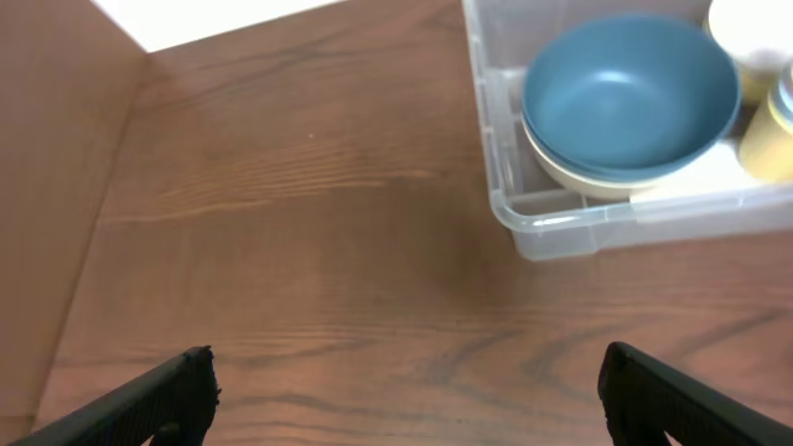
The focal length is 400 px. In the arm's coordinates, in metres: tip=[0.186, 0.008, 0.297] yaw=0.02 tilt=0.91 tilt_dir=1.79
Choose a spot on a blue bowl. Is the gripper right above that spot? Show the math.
Blue bowl: pixel (632, 86)
Going straight down, the gripper lands at: (477, 398)
Offset right in the image: about 0.175 m
Offset up in the image: about 0.284 m
Image right, in the arm's axes = (cos(yaw), sin(yaw)) = (cos(0.02), sin(0.02)) = (1.000, 0.020)
Image up, in the arm's axes = (-sin(yaw), cos(yaw)) = (-0.020, 1.000)
Move = offset right * image right + offset up * image up = 0.175 * (1.000, 0.020) + 0.284 * (-0.020, 1.000) = (0.169, 0.287) m
Goal = tip + move = (0.186, 0.008) + (0.169, 0.287) = (0.355, 0.295) m
Distance to move = sqrt(0.169^2 + 0.287^2) = 0.333 m
Lined up (within 0.02 m)? 0.333 >= 0.02, so no
